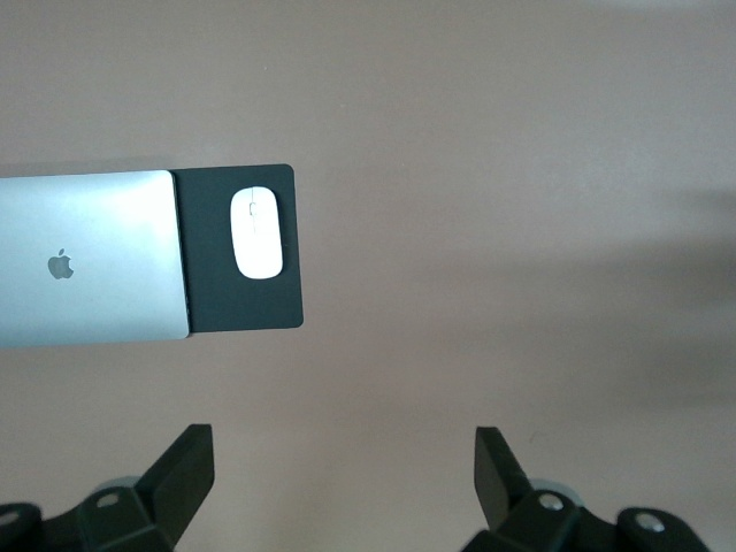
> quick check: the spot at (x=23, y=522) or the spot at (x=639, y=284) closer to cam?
spot at (x=23, y=522)
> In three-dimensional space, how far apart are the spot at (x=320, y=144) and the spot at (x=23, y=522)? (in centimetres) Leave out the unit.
51
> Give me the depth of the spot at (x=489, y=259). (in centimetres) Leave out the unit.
58
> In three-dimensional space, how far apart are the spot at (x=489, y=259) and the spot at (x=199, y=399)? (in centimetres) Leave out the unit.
42
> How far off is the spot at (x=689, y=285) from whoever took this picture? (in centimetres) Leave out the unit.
59
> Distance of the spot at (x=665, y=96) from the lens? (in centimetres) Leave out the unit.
56
